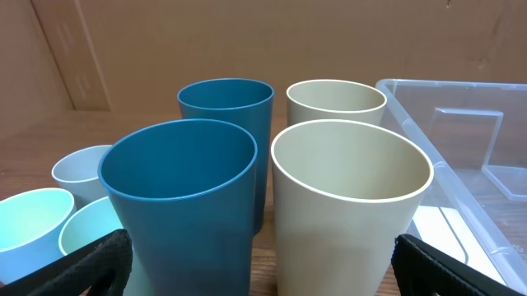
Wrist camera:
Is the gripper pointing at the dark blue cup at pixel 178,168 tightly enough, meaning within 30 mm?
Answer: nope
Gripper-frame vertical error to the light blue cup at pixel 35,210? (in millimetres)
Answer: 96 mm down
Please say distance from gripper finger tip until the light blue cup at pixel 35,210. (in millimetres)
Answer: 278 mm
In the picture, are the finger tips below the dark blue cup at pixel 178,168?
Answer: yep
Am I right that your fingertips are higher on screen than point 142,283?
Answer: yep
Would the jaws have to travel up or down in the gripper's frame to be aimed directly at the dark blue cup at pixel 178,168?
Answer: down
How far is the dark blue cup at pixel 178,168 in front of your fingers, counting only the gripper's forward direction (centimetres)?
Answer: 10.8 cm
